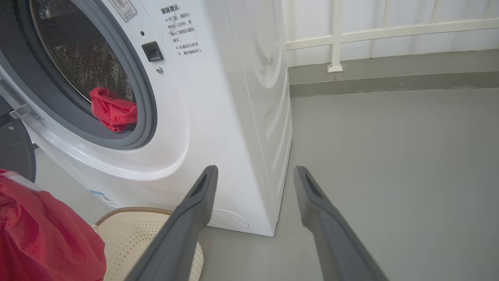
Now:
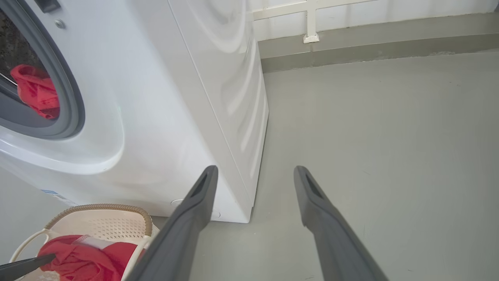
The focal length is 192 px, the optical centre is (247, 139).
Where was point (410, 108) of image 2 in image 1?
[432, 139]
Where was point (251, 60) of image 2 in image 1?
[283, 89]
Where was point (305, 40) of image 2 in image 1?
[329, 70]
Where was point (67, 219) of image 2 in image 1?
[112, 218]
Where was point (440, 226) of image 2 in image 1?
[457, 254]
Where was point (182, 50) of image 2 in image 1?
[244, 92]
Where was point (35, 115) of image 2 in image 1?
[105, 127]
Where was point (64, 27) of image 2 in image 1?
[162, 72]
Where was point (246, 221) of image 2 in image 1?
[271, 234]
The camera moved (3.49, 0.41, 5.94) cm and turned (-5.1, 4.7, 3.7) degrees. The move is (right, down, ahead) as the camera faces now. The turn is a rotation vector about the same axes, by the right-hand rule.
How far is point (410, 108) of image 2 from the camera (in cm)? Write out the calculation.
Match in image 1: (432, 139)
Lens distortion: too large to triangulate
Estimated depth: about 55.5 cm
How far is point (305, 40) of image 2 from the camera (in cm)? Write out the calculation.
Match in image 1: (329, 70)
Lens distortion: small
With the camera's turn undone = (329, 70) rotated by (5.1, -4.7, -3.7) degrees = (309, 48)
Disparity in y = 48 - 40 = 8 px, too small to triangulate
Estimated depth: about 85.1 cm
